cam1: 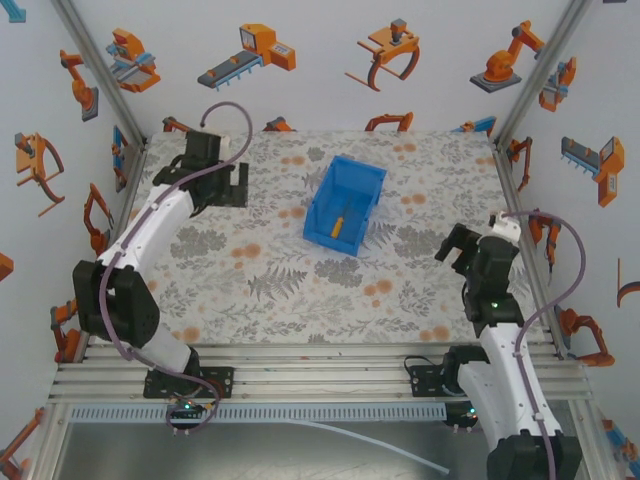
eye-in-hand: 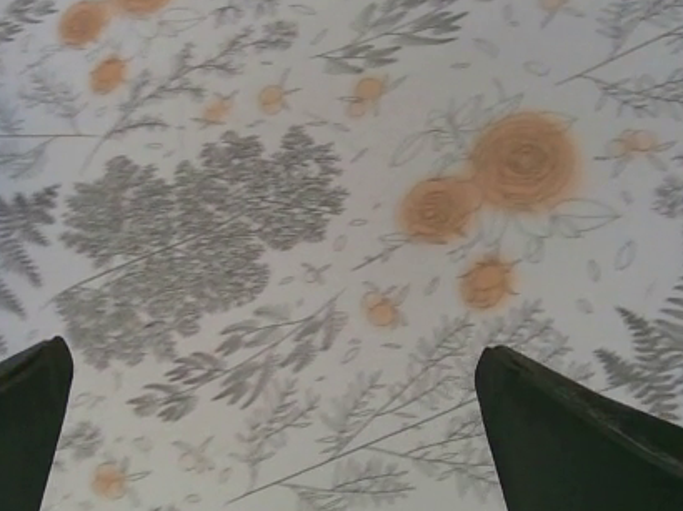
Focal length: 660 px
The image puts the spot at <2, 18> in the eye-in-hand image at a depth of 35.9 cm.
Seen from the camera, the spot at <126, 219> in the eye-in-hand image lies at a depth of 31.6 cm.
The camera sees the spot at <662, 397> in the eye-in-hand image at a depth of 26.0 cm.
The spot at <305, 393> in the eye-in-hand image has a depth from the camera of 28.1 cm.
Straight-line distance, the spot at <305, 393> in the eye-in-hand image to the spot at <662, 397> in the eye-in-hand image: 13.9 cm.
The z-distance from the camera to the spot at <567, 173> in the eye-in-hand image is 28.6 cm.
